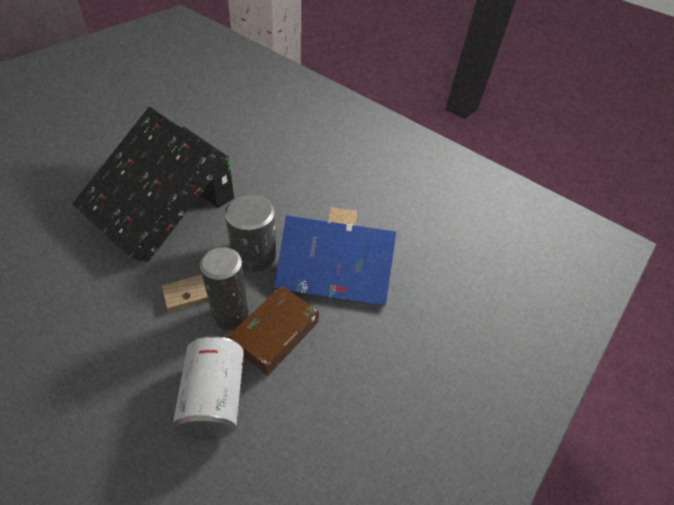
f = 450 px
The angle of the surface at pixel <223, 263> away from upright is 90°.
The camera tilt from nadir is 40°.
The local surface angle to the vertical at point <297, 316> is 90°.
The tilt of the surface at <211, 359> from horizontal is 5°.
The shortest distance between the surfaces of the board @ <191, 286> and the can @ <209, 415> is 0.09 m.
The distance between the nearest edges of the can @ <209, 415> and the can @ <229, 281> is 0.05 m.
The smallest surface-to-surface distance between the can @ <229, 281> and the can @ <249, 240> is 0.06 m.
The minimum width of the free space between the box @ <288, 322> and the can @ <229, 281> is 0.01 m.
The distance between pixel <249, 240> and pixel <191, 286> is 0.12 m.
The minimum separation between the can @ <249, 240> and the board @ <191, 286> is 0.05 m.
